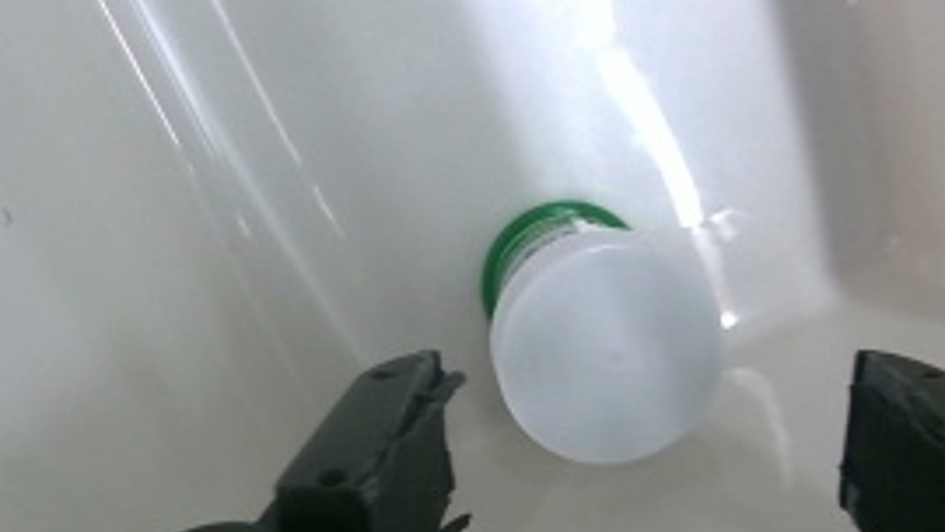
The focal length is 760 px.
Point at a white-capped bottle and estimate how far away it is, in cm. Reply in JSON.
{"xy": [607, 337], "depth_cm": 12.8}
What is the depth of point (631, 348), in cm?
12.9
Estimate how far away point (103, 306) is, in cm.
15.9
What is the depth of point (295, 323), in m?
0.175
